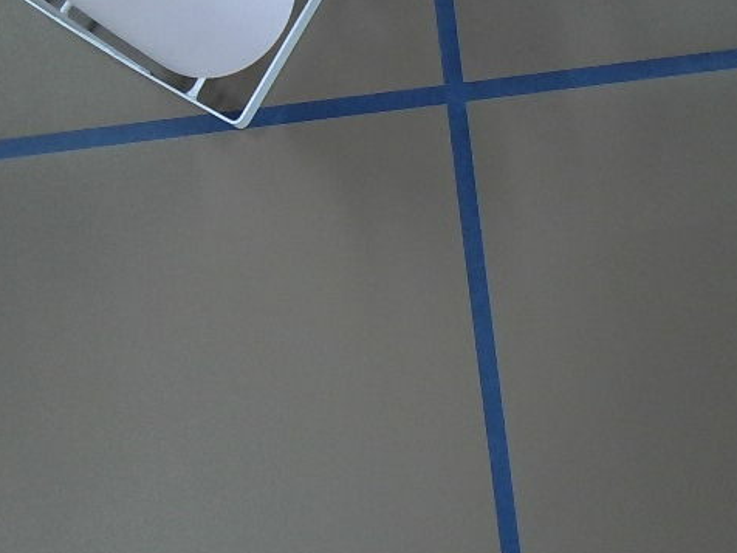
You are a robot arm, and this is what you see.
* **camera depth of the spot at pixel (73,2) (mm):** 229
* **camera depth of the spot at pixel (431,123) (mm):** 375
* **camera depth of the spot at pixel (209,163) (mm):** 384
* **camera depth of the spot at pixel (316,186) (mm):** 380
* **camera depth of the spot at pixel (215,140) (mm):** 384
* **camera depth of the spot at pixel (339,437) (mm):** 383
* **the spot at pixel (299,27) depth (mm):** 377
